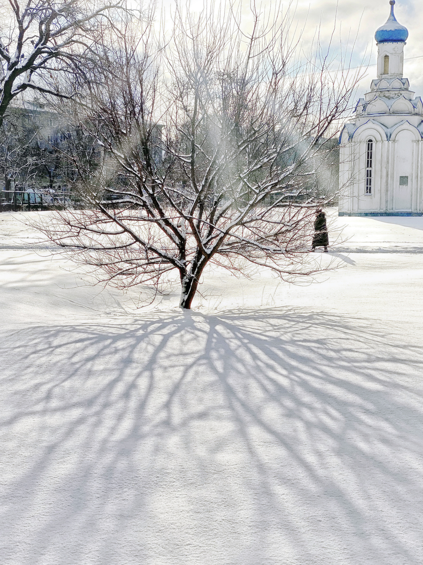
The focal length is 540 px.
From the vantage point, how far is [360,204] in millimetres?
33469

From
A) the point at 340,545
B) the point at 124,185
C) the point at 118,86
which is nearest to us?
the point at 340,545

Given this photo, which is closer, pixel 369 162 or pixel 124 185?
pixel 124 185

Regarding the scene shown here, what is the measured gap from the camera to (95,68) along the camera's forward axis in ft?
28.3

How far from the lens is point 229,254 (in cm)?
684

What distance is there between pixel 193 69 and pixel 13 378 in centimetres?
354

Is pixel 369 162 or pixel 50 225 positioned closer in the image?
pixel 50 225

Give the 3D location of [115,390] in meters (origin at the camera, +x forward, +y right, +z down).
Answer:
(3.41, -0.60, 0.68)

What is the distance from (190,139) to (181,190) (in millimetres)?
740

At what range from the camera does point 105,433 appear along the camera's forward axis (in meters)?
2.79

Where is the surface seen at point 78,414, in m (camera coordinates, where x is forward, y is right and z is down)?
(3.04, -0.74, 0.73)

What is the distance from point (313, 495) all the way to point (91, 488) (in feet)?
2.98

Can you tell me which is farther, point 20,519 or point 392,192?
point 392,192

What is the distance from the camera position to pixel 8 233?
19.4 m

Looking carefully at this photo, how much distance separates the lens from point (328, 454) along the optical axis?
254 centimetres

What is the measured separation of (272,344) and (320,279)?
5.42m

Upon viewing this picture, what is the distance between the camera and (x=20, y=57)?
12.4m

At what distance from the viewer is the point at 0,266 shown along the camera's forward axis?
33.4 feet

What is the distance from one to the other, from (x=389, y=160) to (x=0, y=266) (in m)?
27.9

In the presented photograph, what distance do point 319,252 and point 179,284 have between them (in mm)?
5792

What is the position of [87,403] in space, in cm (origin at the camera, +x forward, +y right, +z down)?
(319, -73, 71)

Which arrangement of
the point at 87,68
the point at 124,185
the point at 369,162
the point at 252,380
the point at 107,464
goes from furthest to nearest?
the point at 369,162
the point at 87,68
the point at 124,185
the point at 252,380
the point at 107,464

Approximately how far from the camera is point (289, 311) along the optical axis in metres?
6.38
